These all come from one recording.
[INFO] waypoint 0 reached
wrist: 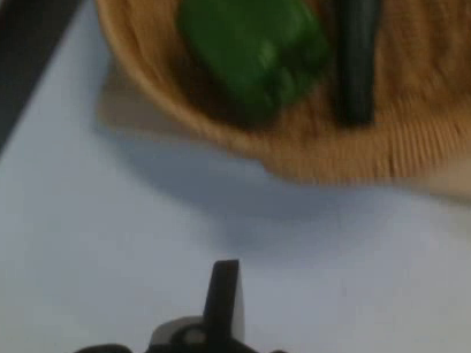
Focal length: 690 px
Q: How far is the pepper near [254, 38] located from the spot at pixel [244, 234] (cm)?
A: around 11.9 centimeters
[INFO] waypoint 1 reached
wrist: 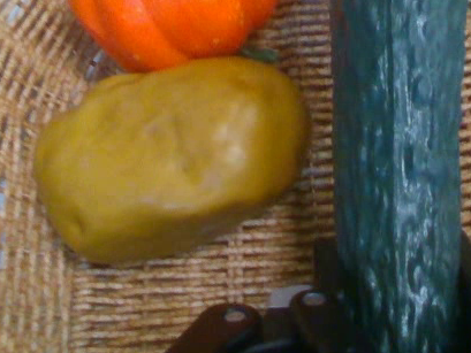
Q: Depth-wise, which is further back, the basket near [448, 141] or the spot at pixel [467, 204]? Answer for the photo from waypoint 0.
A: the spot at pixel [467, 204]
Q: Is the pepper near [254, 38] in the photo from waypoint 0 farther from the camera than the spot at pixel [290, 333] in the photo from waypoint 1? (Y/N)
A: Y
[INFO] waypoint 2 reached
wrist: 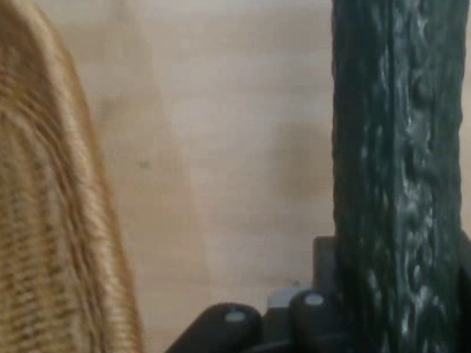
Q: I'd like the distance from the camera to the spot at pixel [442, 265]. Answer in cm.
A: around 14.7 centimeters
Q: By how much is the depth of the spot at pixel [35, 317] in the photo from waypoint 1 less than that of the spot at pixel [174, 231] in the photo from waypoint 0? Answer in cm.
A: 18.0 centimeters
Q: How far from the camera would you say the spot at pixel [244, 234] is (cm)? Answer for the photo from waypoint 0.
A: around 41.9 centimeters
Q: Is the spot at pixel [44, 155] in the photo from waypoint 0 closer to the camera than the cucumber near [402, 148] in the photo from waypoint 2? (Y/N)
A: N
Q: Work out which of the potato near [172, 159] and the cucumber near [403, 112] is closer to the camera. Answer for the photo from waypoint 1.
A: the cucumber
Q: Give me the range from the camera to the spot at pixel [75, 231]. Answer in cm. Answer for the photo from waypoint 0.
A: around 44.2 centimeters
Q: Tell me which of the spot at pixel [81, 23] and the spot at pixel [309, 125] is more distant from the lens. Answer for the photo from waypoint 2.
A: the spot at pixel [81, 23]
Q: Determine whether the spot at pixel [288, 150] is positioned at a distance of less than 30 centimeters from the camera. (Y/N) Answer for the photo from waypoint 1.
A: Y
